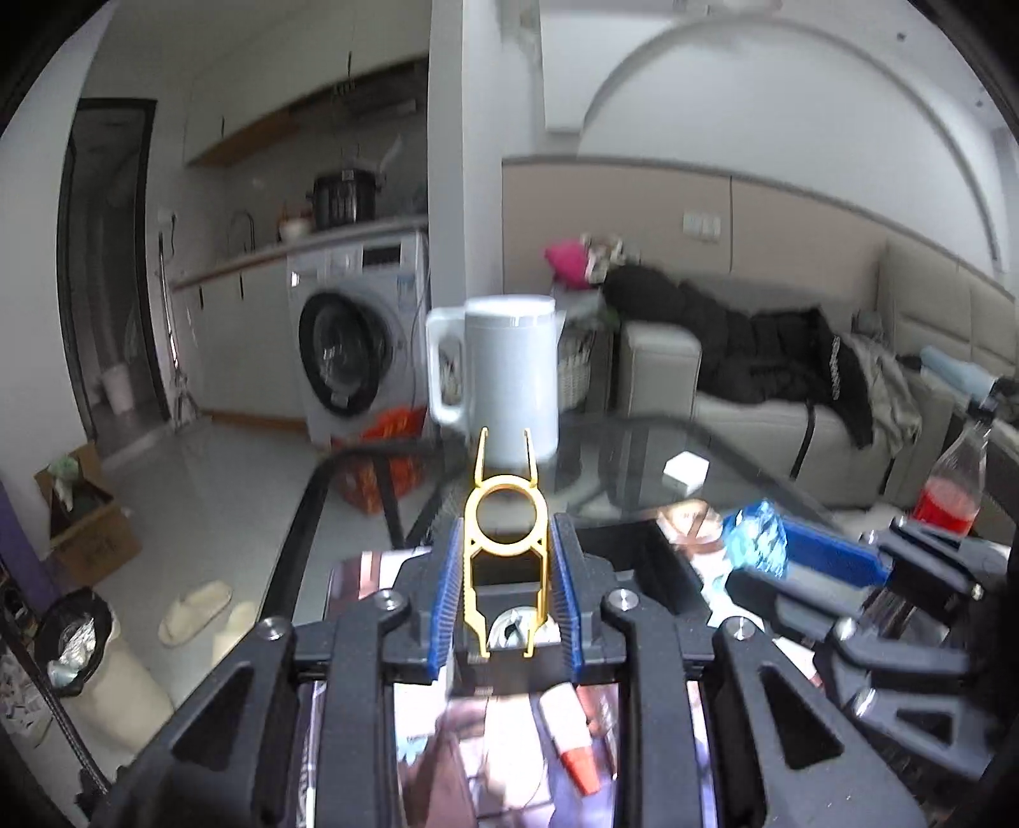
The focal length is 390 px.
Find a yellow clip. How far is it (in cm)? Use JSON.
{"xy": [476, 541], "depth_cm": 12.4}
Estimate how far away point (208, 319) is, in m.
1.581
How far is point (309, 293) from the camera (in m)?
1.263
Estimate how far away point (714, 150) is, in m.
1.239
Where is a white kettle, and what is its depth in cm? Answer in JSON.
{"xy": [507, 337], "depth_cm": 49.9}
